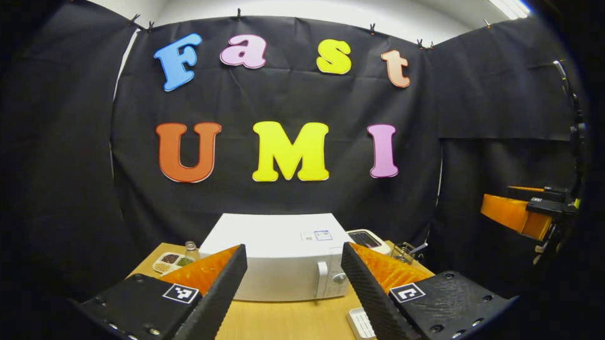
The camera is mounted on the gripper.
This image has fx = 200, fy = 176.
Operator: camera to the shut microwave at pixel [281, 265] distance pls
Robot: 42.8 cm
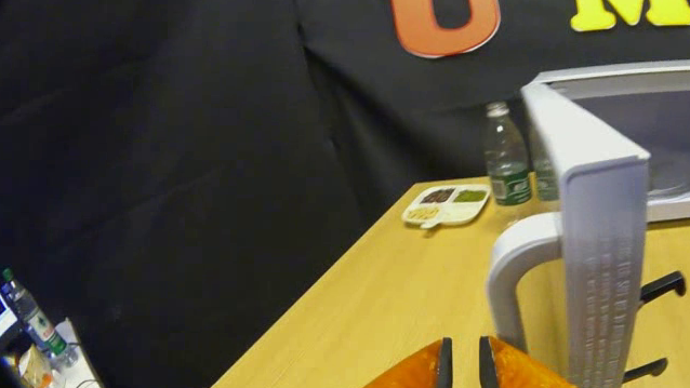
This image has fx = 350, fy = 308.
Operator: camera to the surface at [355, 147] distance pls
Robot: 96.8 cm
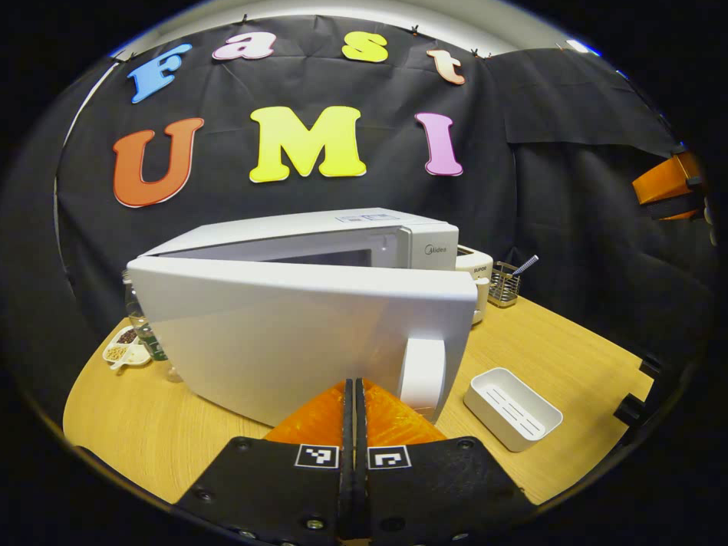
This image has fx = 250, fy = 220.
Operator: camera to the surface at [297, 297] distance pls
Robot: 13.0 cm
